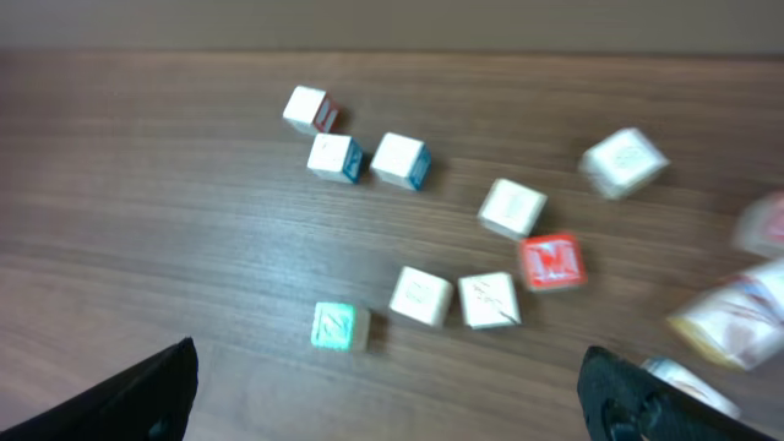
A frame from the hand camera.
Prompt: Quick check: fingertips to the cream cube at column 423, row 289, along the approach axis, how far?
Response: 0.149 m

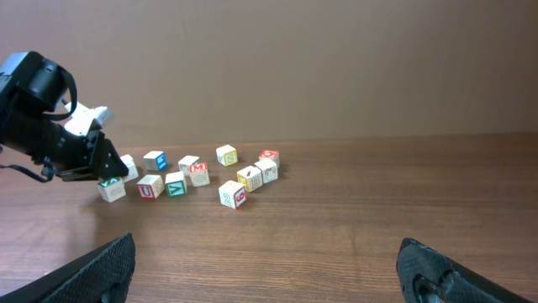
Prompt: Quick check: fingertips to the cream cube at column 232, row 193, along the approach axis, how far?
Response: 0.275 m

